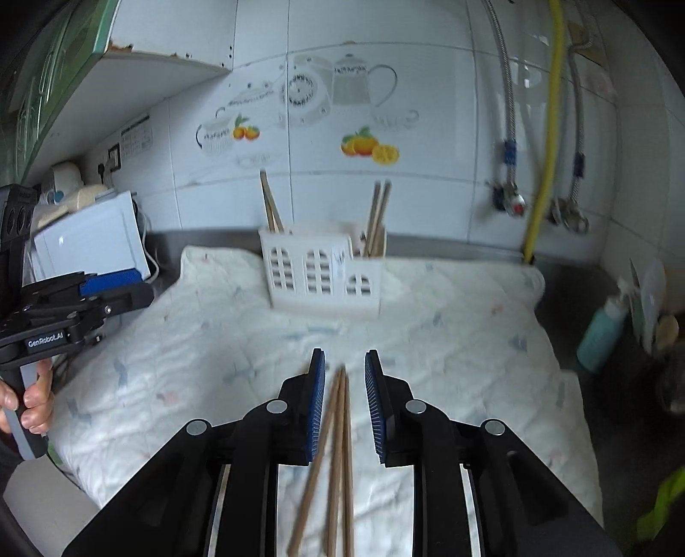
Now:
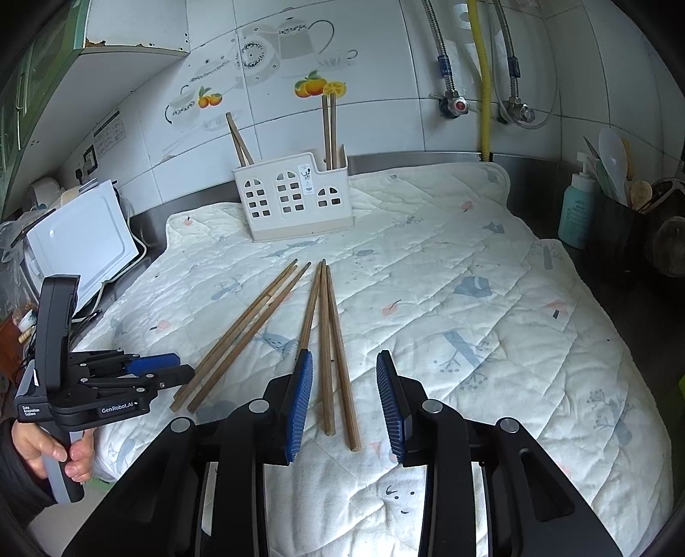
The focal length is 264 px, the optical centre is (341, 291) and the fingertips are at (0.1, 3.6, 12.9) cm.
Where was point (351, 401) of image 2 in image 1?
[352, 535]
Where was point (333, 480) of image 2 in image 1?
out of view
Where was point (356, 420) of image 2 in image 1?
[355, 552]
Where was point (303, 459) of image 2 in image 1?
out of view
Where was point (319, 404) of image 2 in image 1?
[323, 532]
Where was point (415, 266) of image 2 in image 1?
[435, 393]
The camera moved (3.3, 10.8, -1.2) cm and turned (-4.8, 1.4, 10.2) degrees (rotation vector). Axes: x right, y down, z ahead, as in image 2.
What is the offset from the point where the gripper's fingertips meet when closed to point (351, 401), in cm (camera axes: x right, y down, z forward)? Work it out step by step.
Match in image 1: (352, 535)
Lens distortion: too large to triangulate
Estimated depth ≈ 17.5 cm
Right of the camera ≈ 0.7 cm
Down from the camera ≈ 7.8 cm
Offset = (right, down, depth) − fingertips = (0.7, 7.8, 17.5) − (0.1, 3.6, 12.9) = (0.6, 4.2, 4.6) cm
Between the fingers? no
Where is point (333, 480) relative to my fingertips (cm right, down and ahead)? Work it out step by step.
Match in image 1: out of view, so can't triangulate
Estimated depth ≈ 13.1 cm
Right of the camera ≈ -0.5 cm
Down from the camera ≈ 11.5 cm
Offset = (right, down, depth) − fingertips = (-0.5, 11.5, 13.1) − (0.1, 3.6, 12.9) = (-0.6, 7.9, 0.2) cm
Between the fingers? no
